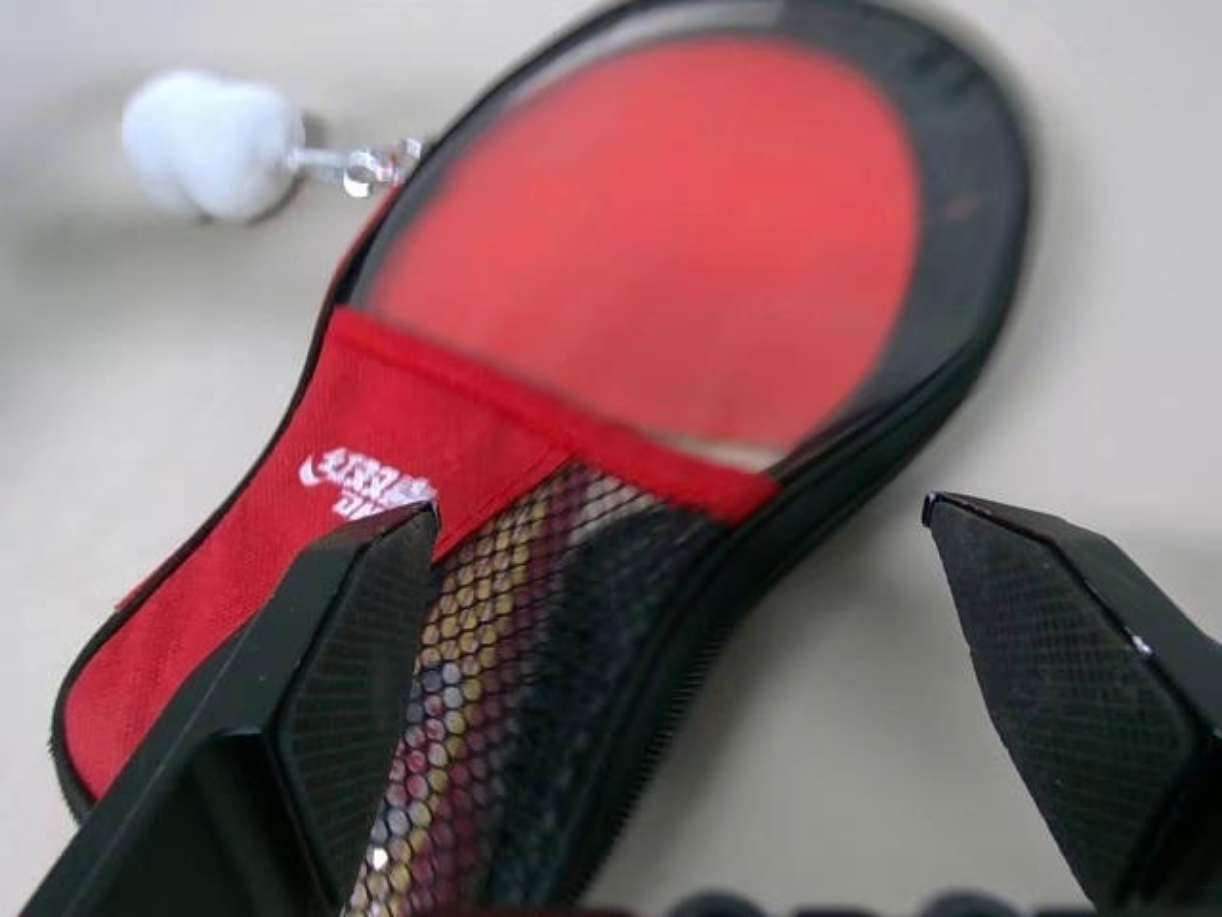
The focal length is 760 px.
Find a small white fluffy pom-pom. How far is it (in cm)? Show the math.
Position in the image: (210, 138)
Edge pixels: (196, 216), (223, 81)
Size in pixels = √((223 − 196)² + (216 − 81)²) = 138 px
Physical size ≈ 4.7 cm
Distance from the camera = focal length × physical size / size in pixels = 760 × 4.7 / 138 = 25.9 cm
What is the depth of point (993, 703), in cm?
8.7
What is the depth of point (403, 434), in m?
0.167
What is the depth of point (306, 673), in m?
0.063
